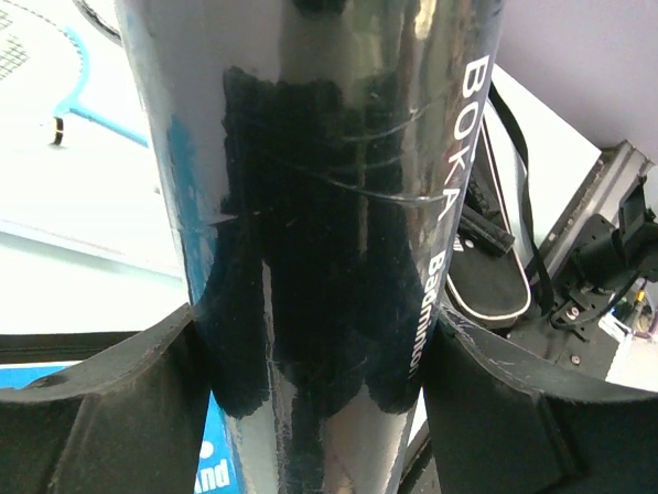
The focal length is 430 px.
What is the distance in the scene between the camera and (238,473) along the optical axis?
5.32 inches

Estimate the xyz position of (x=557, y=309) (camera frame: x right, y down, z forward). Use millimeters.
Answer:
(265, 72, 499)

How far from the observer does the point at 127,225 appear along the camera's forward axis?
1.324ft

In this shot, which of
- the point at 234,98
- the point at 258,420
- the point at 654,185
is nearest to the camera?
the point at 234,98

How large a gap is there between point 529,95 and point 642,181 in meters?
0.308

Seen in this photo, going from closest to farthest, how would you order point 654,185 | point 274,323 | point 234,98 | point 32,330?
1. point 234,98
2. point 274,323
3. point 32,330
4. point 654,185

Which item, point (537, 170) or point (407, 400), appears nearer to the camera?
point (407, 400)

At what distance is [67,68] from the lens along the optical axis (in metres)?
0.463

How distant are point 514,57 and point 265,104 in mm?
835

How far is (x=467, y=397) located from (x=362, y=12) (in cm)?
7.8

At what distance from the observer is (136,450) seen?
7.7 cm

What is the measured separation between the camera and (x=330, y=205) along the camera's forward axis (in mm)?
69

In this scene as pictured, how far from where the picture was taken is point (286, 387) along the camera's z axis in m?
0.093

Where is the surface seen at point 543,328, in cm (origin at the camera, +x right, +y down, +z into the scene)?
(24.5, 9.2, 49.1)

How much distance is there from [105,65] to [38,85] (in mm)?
74

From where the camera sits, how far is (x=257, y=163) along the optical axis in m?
0.065

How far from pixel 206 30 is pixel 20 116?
18.72 inches

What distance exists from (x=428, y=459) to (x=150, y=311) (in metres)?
0.284

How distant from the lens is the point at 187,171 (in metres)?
0.070

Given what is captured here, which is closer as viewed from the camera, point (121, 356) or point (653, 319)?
point (121, 356)

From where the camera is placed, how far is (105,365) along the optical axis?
82mm

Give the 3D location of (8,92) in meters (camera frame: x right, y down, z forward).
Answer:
(-0.325, -0.157, 0.429)

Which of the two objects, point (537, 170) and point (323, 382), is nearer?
point (323, 382)
